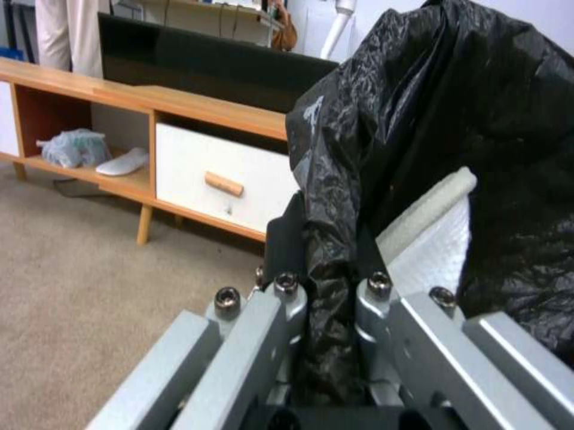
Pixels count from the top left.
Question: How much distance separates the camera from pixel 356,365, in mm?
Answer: Estimated at 91 millimeters.

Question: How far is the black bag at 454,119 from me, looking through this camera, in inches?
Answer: 7 inches or so.

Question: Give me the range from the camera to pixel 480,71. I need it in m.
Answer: 0.16 meters or so.

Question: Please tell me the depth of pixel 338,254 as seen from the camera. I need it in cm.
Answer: Depth: 10 centimeters.

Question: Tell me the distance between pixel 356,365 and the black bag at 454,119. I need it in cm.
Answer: They're about 13 centimeters apart.

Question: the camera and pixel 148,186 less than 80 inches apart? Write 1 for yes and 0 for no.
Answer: 1

